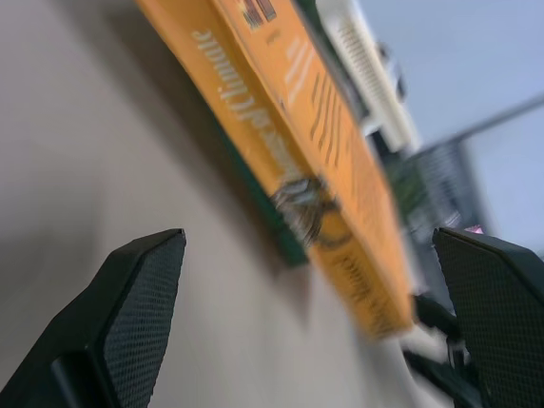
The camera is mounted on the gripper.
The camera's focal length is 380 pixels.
### How much farther than the spot at [75, 46] is the spot at [263, 363] from the camera?
Options: 0.065 m | 0.027 m | 0.042 m
0.027 m

### How much farther than the spot at [69, 348] is the spot at [285, 211] from the camera?
Options: 0.243 m | 0.036 m | 0.068 m | 0.129 m
0.129 m

### the depth at the spot at [268, 161]?
Options: 0.264 m | 0.173 m
0.173 m

### Camera-to-spot at [374, 277] range?
Options: 0.314 m | 0.761 m | 0.201 m | 0.488 m
0.201 m

### Checking: how far is the spot at [99, 74] from my camera right now?
Options: 0.286 m | 0.086 m | 0.157 m
0.157 m

### How far off is the spot at [75, 46] from the spot at [374, 277]?
Options: 0.177 m | 0.377 m
0.177 m

